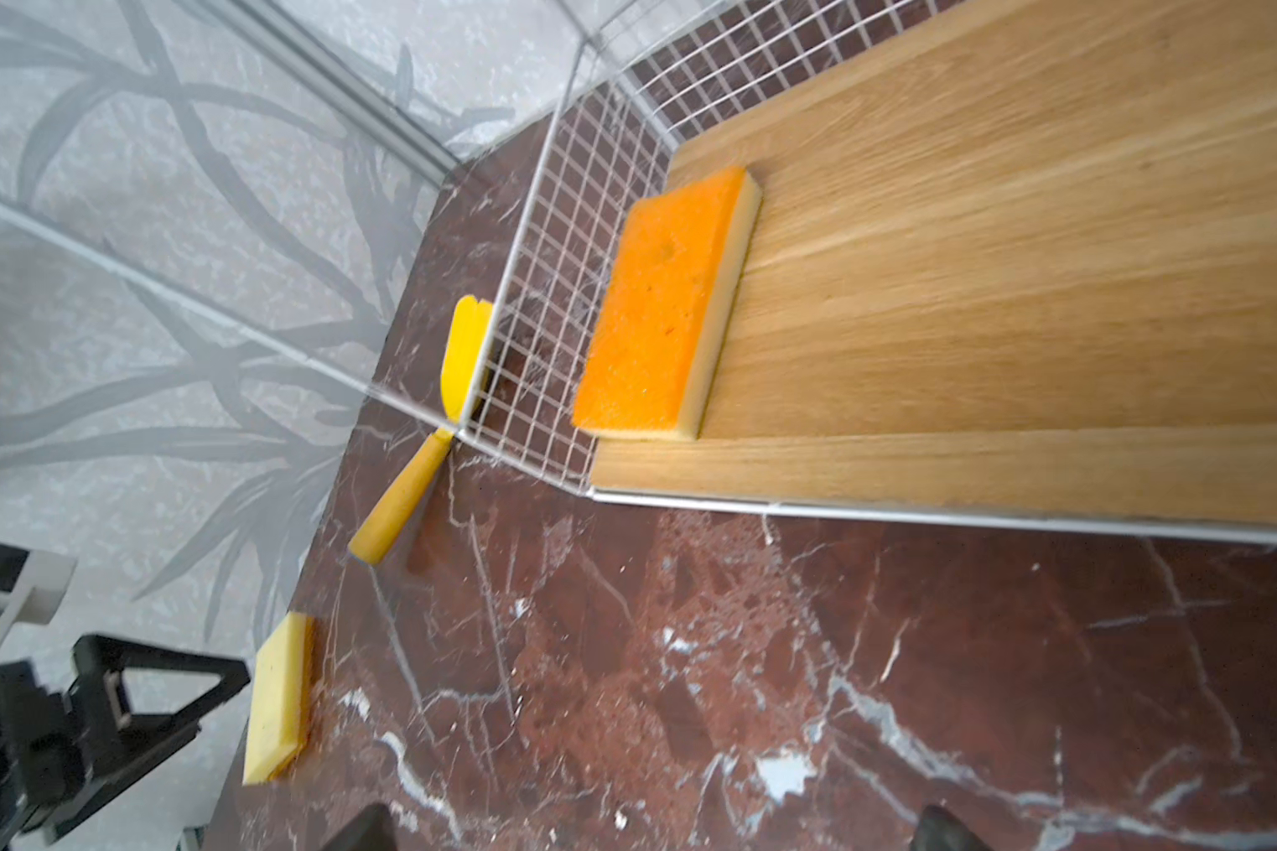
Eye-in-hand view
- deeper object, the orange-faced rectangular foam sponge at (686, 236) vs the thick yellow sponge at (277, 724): thick yellow sponge
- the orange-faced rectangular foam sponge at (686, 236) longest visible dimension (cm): 11.8
